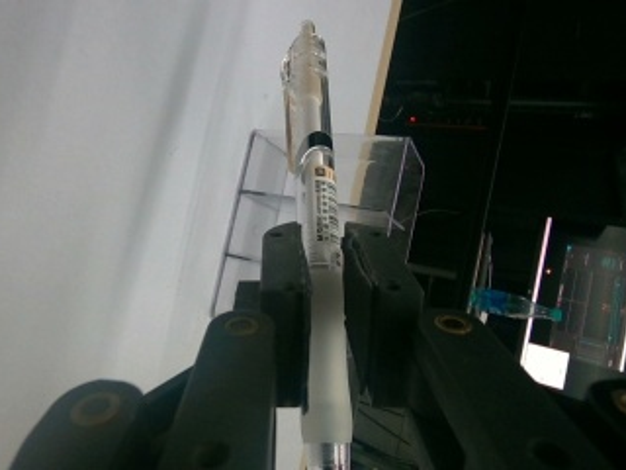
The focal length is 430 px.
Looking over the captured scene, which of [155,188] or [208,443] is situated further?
[155,188]

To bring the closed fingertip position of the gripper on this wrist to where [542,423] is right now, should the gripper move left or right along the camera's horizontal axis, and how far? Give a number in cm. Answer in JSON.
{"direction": "right", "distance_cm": 2.7}

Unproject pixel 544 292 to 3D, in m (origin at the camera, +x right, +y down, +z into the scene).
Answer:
(0.836, 0.209, 1.598)

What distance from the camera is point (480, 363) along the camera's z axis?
6.2 cm

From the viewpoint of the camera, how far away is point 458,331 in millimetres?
70

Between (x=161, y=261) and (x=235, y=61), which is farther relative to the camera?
(x=235, y=61)

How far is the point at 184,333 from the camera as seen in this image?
0.799 ft

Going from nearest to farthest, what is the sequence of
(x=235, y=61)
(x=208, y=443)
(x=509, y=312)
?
1. (x=208, y=443)
2. (x=235, y=61)
3. (x=509, y=312)

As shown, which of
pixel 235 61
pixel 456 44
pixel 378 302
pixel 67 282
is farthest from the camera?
pixel 456 44

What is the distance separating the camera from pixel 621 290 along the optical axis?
1488 millimetres

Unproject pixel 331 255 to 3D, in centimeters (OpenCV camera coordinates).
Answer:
(0.4, 0.4, 9.4)

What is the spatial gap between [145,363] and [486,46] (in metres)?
1.824

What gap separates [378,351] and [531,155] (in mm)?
1942

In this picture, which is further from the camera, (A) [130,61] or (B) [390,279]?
(A) [130,61]

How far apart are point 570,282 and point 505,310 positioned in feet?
1.466

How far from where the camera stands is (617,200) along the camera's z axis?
1.554 meters

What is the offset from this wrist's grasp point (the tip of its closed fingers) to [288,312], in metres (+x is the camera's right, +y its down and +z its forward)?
(-0.005, 0.007, -0.037)

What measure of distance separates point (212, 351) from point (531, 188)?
1855 mm

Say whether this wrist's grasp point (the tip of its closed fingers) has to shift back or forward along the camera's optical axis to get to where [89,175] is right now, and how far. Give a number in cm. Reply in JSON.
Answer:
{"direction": "forward", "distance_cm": 5.7}

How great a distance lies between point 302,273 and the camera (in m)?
0.082

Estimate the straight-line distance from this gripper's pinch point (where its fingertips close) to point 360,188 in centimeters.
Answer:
13.1

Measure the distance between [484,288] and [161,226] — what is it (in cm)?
127.9

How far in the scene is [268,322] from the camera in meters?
0.071

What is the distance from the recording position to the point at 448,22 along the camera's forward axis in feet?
5.635

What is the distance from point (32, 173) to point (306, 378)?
13.1 cm

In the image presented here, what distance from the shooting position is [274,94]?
29.1 cm

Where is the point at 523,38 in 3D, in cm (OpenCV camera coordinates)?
(78.4, -73.7, 164.1)
